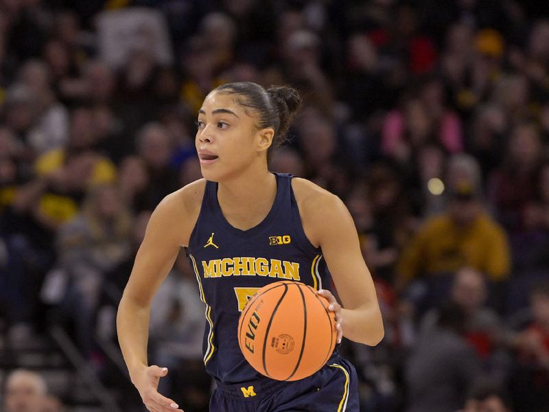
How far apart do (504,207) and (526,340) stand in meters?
4.60

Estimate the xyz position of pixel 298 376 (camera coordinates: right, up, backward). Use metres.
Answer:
(0.09, -0.63, -7.34)

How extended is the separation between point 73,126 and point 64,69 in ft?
6.17

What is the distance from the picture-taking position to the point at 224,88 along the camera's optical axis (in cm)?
821

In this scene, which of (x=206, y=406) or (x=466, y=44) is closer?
(x=206, y=406)

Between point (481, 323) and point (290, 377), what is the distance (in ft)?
27.8

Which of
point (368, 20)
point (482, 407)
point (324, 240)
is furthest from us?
point (368, 20)

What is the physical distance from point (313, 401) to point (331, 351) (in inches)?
28.0

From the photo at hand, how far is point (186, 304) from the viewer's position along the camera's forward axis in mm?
15695

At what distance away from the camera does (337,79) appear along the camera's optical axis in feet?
74.1

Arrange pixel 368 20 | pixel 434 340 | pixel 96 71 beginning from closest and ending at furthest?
1. pixel 434 340
2. pixel 96 71
3. pixel 368 20

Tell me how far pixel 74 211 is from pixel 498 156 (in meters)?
5.12

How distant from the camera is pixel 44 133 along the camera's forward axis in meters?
19.3

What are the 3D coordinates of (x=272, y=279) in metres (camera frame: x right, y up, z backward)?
(-0.01, -0.30, -8.04)

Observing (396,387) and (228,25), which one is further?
(228,25)

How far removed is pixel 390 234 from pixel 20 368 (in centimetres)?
376

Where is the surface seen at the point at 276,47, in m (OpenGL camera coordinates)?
(0.02, 1.82, -22.64)

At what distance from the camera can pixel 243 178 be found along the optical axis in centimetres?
830

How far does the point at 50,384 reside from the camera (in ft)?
52.9

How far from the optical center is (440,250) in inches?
692

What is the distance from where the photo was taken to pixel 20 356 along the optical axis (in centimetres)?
1603

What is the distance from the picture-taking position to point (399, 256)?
17.7m

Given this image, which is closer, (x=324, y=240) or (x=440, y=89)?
(x=324, y=240)
